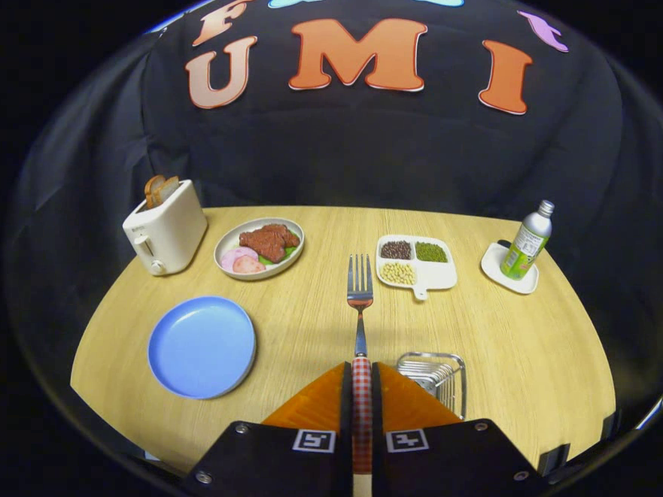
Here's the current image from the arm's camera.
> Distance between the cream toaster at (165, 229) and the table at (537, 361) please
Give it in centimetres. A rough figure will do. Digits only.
75
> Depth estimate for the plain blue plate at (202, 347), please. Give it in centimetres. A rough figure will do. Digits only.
34
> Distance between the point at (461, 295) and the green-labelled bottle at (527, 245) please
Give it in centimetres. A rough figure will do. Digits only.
18
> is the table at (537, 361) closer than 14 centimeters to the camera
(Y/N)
N
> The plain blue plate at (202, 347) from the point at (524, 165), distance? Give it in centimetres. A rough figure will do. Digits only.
94
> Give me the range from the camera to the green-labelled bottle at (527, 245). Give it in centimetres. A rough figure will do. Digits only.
36
